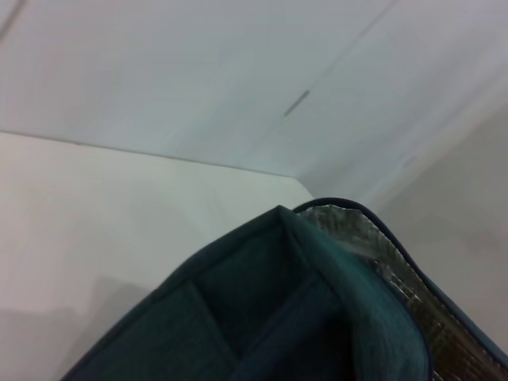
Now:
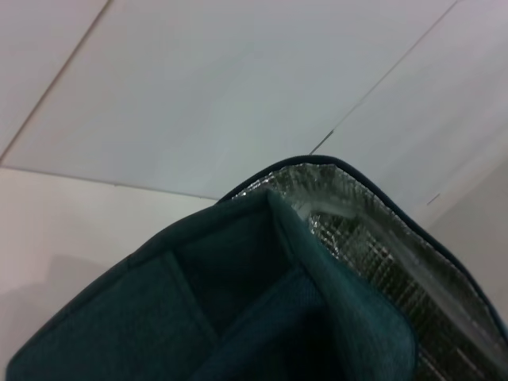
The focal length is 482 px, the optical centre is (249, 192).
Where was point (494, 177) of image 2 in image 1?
[470, 140]
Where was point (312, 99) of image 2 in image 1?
[286, 58]
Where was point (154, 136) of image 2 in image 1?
[118, 94]
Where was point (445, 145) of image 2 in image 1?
[423, 108]
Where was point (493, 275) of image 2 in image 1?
[464, 237]
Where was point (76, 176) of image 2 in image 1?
[34, 135]
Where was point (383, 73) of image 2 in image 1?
[361, 32]
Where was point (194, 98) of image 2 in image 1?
[160, 53]
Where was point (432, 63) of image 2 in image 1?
[411, 23]
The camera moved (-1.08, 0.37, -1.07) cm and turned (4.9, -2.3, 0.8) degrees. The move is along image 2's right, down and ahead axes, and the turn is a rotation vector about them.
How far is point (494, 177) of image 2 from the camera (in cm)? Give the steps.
In image 1: (470, 140)
Lens distortion: small
Corrected for the turn = (470, 140) rotated by (-4.9, 2.3, -0.8) degrees = (492, 178)
Shift in x = 492 - 494 = -2 px, too small to triangulate
Estimated depth: about 157.8 cm
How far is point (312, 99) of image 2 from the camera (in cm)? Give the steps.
In image 1: (286, 58)
Lens distortion: small
Corrected for the turn = (286, 58) rotated by (-4.9, 2.3, -0.8) degrees = (303, 100)
Shift in x = 303 - 312 = -9 px, too small to triangulate
Estimated depth: about 54.7 cm
